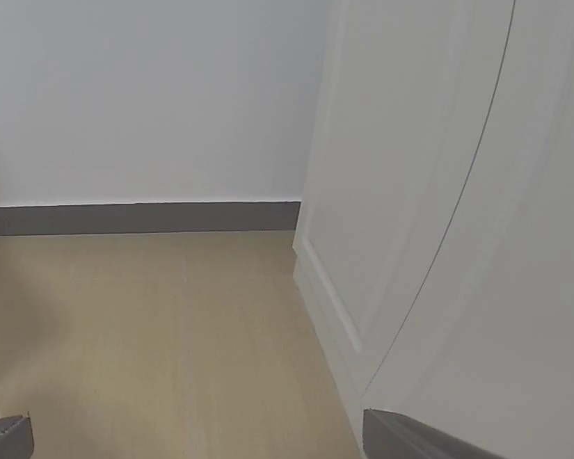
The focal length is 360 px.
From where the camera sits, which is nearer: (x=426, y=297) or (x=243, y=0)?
(x=426, y=297)

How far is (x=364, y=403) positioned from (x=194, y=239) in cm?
61.8

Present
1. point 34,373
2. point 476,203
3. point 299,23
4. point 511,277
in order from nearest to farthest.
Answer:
point 511,277, point 476,203, point 34,373, point 299,23

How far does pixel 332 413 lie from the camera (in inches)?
23.11

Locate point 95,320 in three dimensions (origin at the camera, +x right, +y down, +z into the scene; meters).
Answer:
(-0.381, 0.188, 0.645)

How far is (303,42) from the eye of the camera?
790 mm

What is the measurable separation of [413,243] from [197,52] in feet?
2.006

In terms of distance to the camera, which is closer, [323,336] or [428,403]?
[428,403]

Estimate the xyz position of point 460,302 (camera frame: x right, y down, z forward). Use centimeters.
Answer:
(17.3, 6.9, 34.8)

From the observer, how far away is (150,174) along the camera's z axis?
854 millimetres

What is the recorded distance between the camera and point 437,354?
1.229 ft

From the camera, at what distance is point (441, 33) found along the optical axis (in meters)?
0.349

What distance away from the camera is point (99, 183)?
82.4 centimetres

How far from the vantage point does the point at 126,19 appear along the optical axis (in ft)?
2.130

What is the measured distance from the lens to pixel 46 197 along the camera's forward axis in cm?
79.5

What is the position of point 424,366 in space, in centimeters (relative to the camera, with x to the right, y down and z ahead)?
(15.9, 15.0, 39.3)

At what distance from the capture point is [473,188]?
1.090 ft

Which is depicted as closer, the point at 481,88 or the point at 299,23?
the point at 481,88

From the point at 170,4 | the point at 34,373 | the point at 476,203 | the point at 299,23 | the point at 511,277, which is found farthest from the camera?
the point at 299,23

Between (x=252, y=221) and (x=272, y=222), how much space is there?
0.057m

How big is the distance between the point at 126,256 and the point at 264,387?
47.9cm

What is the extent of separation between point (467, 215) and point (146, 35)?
0.704 meters

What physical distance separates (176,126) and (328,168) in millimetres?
392
